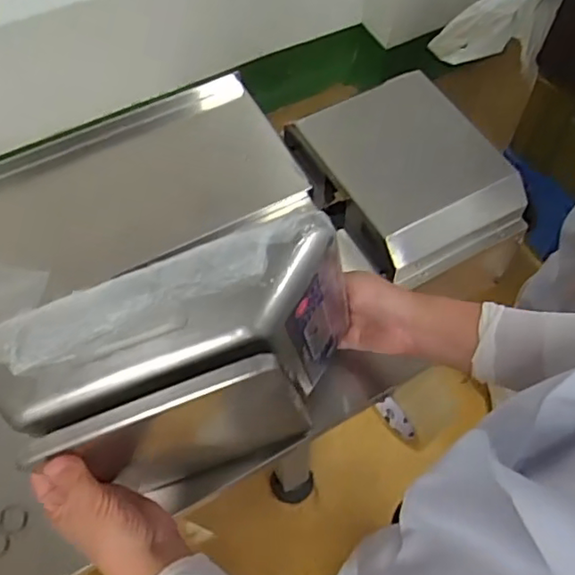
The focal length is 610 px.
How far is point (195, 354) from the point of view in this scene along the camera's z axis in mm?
426

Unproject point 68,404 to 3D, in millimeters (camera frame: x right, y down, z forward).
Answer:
(-149, 79, 422)

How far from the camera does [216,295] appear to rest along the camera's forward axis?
427mm

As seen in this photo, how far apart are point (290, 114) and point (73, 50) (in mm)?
754

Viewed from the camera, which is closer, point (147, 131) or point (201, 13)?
point (147, 131)

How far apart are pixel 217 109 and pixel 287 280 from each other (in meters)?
0.502

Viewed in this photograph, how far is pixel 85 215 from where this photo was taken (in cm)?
82.4

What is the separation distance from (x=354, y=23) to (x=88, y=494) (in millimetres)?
1848

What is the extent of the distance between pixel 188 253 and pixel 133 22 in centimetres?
143.4

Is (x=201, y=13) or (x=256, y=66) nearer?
(x=201, y=13)

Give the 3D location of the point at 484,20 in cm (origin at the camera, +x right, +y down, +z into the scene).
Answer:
(43.9, -59.4, 135.6)

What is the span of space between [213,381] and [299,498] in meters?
1.058

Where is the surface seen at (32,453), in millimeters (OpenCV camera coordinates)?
(-166, 108, 404)

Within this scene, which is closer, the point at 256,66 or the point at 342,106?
the point at 342,106

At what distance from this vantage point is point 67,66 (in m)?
1.745

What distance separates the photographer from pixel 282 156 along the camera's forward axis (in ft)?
2.752

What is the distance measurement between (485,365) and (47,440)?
0.357 meters

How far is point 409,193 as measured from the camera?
0.736 meters

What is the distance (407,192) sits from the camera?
2.418 ft

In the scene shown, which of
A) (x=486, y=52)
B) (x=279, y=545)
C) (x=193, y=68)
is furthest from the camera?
(x=193, y=68)

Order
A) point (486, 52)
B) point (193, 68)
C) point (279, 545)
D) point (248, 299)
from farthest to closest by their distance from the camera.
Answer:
point (193, 68)
point (486, 52)
point (279, 545)
point (248, 299)

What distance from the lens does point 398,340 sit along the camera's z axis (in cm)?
58.2

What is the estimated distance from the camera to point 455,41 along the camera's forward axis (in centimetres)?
146.3
